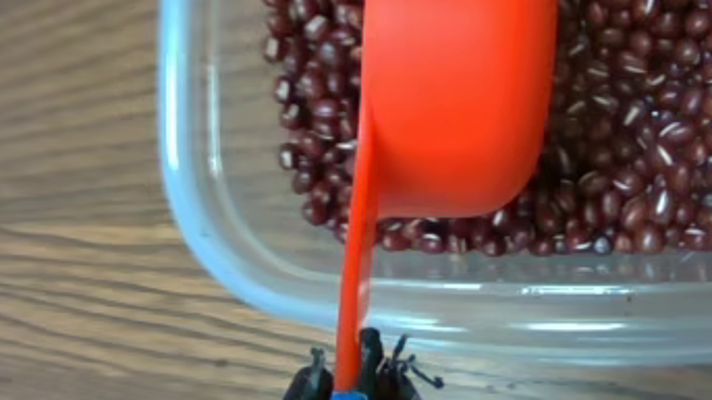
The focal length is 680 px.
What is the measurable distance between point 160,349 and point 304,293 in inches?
4.97

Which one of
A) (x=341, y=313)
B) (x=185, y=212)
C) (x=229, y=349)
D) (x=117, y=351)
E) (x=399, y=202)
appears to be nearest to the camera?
(x=341, y=313)

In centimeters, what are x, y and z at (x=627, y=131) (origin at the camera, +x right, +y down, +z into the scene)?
(6.4, -1.6, 15.7)

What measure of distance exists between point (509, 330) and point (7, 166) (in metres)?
0.24

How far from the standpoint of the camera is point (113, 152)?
257 millimetres

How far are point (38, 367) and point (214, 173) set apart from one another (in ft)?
0.55

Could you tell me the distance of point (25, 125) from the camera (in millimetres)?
279

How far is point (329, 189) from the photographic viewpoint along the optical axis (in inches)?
6.82

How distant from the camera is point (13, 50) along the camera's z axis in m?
0.28

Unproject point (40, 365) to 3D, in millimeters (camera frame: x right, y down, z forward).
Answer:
(-123, 64, 269)

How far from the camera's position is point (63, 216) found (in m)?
0.27

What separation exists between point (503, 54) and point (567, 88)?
7.4 centimetres

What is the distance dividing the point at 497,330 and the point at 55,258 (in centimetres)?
20.4

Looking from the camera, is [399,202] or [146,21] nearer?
[399,202]

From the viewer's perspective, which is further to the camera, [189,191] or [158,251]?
[158,251]

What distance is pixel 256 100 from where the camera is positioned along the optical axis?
16.7cm

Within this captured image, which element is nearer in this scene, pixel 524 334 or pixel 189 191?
pixel 524 334

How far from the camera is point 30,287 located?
0.896 ft

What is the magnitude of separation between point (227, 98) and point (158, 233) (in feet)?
0.34

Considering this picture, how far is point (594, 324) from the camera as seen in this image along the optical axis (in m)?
0.11

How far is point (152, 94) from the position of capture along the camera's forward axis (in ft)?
0.82

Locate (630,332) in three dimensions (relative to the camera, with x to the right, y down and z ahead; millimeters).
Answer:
(45, 22, 111)

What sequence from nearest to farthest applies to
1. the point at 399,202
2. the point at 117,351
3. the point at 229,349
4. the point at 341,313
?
the point at 341,313 < the point at 399,202 < the point at 229,349 < the point at 117,351
